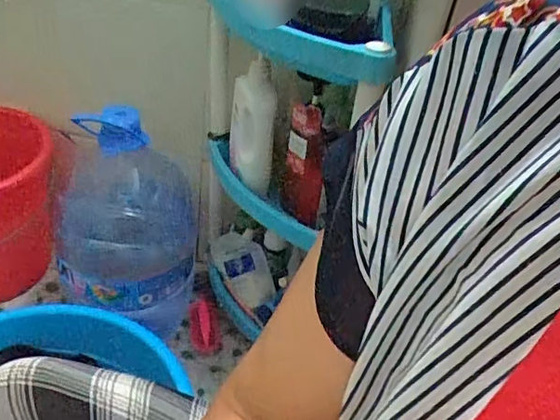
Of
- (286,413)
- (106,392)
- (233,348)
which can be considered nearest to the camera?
(286,413)

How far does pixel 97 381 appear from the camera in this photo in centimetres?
44.7

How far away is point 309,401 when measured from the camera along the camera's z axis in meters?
0.29

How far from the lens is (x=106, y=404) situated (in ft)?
1.42

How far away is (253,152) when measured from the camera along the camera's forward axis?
909 mm

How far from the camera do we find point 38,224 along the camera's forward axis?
956 mm

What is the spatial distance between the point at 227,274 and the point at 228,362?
0.17 meters

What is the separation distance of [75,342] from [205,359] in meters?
0.25

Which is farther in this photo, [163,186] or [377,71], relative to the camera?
[163,186]

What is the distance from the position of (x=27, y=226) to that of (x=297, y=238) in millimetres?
503

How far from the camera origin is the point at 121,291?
87.8 cm

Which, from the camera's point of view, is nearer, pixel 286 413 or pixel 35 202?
pixel 286 413

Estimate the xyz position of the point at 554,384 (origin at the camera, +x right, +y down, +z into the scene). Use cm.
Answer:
(8.9, 5.6, 17.8)

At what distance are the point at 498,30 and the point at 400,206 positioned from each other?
0.250 ft

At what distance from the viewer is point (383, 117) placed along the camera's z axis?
24.1cm

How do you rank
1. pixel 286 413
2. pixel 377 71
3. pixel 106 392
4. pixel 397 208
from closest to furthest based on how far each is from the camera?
pixel 397 208
pixel 286 413
pixel 106 392
pixel 377 71

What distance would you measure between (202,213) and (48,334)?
1.151ft

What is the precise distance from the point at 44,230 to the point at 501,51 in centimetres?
93.0

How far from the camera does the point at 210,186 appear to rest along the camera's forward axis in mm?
1004

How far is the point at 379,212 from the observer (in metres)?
0.23

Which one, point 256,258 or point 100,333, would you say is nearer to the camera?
point 100,333

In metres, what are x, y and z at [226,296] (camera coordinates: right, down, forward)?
(-0.105, 0.169, 1.044)

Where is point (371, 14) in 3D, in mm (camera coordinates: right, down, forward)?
(120, -259, 718)
